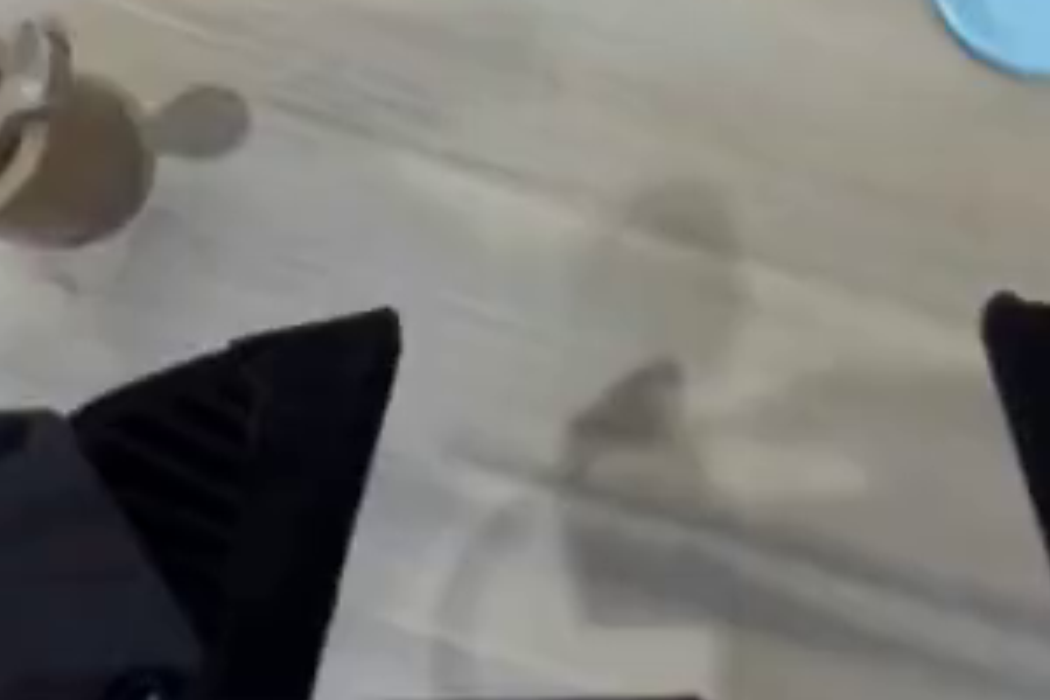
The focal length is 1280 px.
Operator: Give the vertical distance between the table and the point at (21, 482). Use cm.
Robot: 28.6cm
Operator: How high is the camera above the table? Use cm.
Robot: 41.5cm
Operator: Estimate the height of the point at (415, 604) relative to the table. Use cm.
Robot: 0.0cm
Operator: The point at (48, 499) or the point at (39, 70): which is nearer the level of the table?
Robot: the point at (39, 70)
